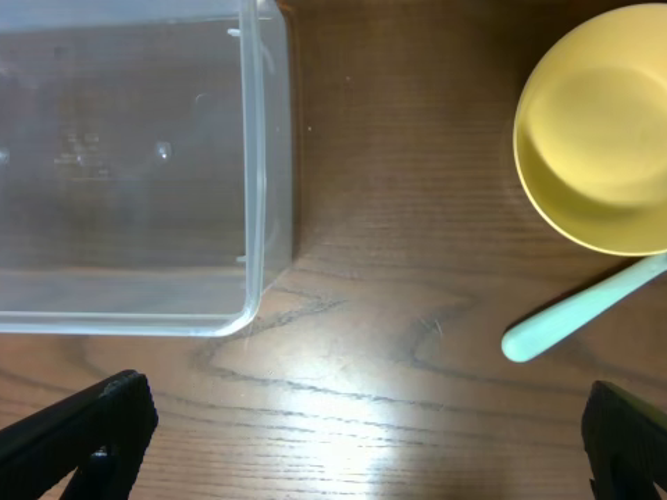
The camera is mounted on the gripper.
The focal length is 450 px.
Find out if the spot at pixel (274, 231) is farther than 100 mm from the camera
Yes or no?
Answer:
Yes
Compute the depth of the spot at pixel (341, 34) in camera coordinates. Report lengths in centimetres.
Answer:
27.2 cm
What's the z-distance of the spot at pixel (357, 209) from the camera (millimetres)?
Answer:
283 mm
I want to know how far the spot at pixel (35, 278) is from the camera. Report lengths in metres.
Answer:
0.330 m
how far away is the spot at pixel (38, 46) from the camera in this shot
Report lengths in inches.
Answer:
12.1 in
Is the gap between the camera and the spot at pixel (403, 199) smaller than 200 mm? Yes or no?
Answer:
No
